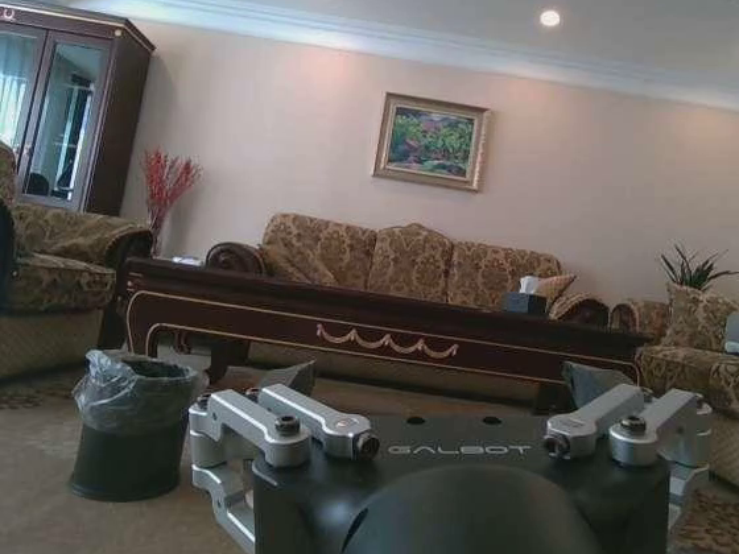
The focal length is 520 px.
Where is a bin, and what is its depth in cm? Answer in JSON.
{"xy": [133, 422], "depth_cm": 106.4}
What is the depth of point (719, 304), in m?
2.437
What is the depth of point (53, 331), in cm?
188.7
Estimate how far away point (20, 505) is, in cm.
99.5
